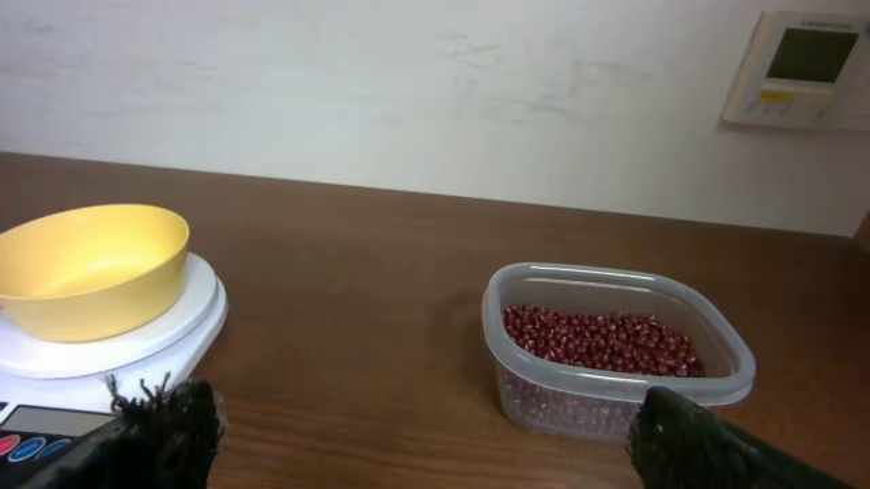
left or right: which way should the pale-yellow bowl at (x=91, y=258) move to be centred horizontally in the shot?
right

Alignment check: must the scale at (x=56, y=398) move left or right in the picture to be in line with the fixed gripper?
right

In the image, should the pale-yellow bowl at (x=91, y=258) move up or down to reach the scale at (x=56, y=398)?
down

